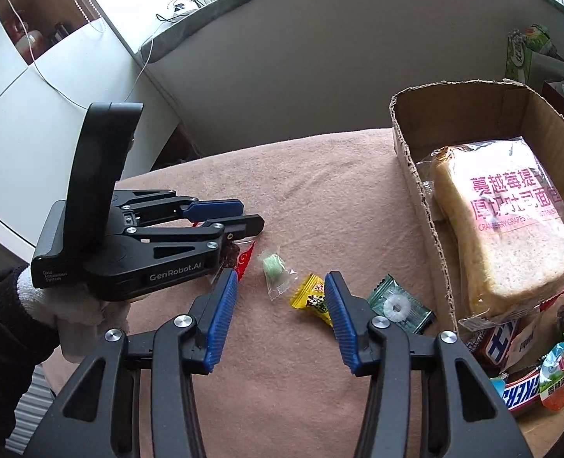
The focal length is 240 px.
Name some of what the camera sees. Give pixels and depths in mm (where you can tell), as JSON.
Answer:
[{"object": "cardboard box", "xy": [424, 203], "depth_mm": 104}, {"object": "bread bag", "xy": [510, 222]}, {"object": "clear-wrapped green candy", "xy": [274, 269]}, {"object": "green mint packet", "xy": [399, 308], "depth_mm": 135}, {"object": "yellow candy", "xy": [310, 298], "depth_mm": 157}]

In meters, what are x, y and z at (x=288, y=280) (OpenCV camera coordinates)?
(0.005, 0.038, 0.172)

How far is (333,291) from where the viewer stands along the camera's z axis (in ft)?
0.340

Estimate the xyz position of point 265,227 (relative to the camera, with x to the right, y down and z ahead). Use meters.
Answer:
(-0.014, -0.001, 0.212)

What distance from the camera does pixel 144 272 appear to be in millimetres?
107

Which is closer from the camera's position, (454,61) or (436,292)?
(436,292)

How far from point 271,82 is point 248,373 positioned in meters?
0.677

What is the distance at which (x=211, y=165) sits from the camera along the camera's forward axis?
0.953 feet

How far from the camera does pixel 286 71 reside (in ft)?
1.801

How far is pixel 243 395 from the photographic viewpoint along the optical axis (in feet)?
0.469

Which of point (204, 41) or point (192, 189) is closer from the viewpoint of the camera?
point (192, 189)

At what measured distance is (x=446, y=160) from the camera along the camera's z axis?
0.408 ft

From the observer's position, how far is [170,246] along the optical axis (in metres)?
0.128

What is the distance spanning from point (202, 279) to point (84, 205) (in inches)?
5.35

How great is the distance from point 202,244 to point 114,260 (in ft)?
0.180

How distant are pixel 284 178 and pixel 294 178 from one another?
0.011 metres

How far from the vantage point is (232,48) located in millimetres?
499

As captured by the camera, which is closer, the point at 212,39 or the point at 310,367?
the point at 310,367
